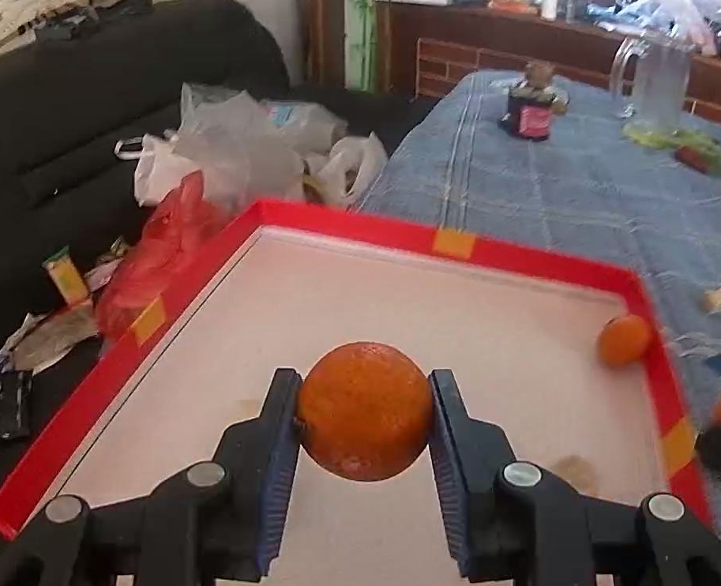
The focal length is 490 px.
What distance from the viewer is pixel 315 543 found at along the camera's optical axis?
165 mm

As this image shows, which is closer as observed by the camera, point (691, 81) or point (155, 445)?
point (155, 445)

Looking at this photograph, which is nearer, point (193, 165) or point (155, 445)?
point (155, 445)

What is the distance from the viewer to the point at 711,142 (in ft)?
1.788

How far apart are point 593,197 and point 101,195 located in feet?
2.822

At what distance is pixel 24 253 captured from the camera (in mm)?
729

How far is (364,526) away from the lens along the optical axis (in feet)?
0.564

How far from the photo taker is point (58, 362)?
680mm

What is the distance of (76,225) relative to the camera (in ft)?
2.665

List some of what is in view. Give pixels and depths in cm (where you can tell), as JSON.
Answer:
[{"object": "red-rimmed tray", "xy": [448, 244], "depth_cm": 30.7}, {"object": "clear jug", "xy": [658, 82]}]

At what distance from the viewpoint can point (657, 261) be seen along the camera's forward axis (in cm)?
33.8

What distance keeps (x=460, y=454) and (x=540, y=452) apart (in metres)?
0.142

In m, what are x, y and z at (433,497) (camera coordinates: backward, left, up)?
(-0.184, -0.029, -0.083)

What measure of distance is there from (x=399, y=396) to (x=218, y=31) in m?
1.266

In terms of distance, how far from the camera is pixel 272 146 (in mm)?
787

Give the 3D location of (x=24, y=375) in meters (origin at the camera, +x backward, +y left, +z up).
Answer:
(-0.635, 0.533, -0.141)

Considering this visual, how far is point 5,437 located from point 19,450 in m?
0.028

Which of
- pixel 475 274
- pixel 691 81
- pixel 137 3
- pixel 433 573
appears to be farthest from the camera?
pixel 137 3
